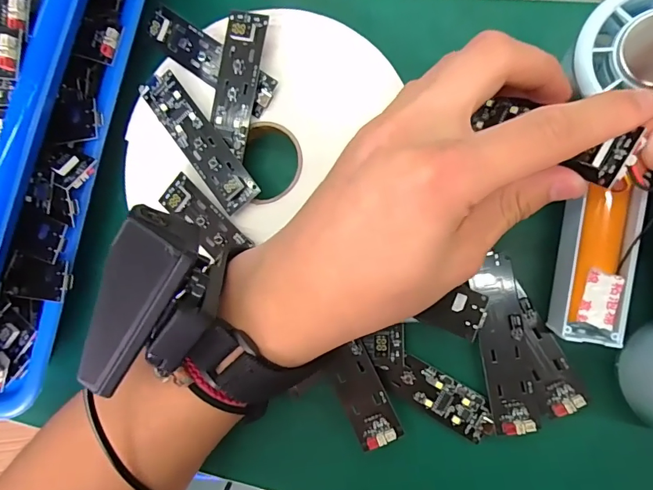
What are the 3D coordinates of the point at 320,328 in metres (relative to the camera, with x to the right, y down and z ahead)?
(-0.002, 0.034, 0.178)

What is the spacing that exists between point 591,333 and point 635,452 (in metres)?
0.067

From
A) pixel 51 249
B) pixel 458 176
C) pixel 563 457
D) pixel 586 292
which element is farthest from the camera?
pixel 51 249

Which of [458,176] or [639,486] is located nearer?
[458,176]

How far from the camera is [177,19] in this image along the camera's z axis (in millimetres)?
253

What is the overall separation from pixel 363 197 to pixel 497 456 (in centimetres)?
16.3

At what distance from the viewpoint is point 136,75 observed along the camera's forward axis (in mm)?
259

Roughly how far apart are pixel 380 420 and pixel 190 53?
9.11 inches

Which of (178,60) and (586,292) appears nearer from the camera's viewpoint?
(586,292)

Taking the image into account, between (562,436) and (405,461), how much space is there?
3.17 inches

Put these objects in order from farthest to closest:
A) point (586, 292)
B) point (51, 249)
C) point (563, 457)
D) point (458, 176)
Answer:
point (51, 249) > point (563, 457) > point (586, 292) > point (458, 176)

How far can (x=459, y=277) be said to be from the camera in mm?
170

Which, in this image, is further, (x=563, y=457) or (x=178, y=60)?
(x=178, y=60)

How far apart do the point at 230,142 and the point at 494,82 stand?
0.144 m

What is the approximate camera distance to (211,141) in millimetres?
248

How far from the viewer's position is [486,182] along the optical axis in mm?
144

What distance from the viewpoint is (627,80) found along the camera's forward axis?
0.174 metres

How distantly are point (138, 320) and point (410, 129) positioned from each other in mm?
121

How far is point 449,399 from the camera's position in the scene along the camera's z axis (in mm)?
232

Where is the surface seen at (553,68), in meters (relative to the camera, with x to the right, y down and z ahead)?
(0.091, -0.070, 0.174)

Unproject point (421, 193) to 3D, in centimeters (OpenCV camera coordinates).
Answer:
(3.1, -1.7, 14.4)

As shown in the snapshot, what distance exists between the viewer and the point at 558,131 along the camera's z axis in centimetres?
14.5

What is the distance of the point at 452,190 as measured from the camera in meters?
0.143
